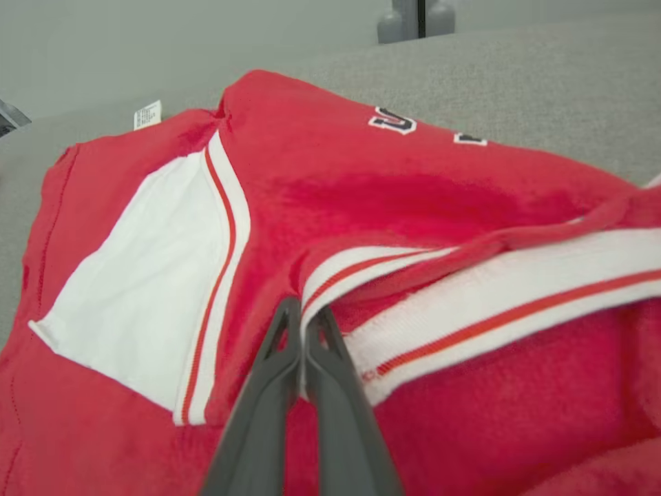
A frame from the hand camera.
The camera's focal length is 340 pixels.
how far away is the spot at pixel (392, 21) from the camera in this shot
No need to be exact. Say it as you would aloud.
twenty-one inches
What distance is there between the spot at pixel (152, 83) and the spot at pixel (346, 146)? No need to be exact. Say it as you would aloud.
twenty-nine inches
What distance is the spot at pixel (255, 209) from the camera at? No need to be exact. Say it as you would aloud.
six inches
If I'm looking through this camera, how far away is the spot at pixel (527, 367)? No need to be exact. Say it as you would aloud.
five inches
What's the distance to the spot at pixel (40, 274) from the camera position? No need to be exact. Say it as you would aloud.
eight inches
